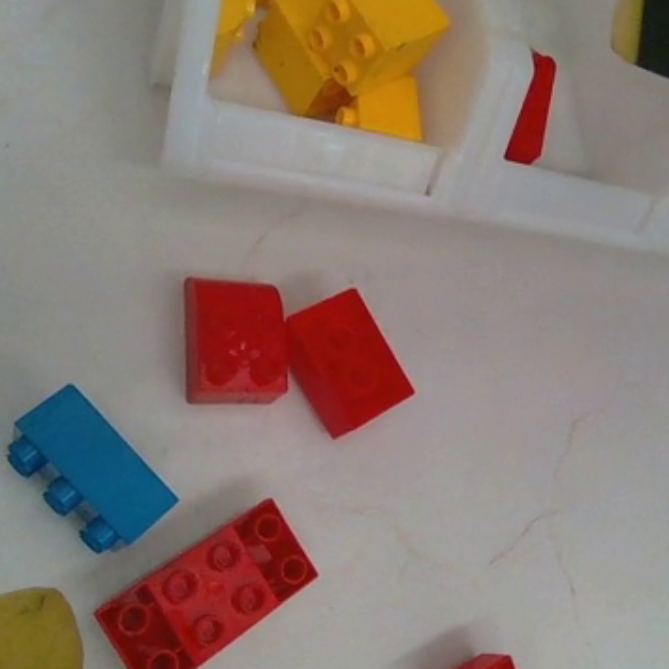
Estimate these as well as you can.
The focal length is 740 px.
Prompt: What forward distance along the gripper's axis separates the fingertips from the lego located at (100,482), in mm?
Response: Approx. 105 mm

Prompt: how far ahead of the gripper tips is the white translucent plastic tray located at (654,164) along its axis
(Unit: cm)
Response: Approx. 30.0 cm

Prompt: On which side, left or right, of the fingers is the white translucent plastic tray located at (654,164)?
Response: Right

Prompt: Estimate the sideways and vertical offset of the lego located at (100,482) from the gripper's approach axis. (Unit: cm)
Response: 9.9 cm left, 5.5 cm down

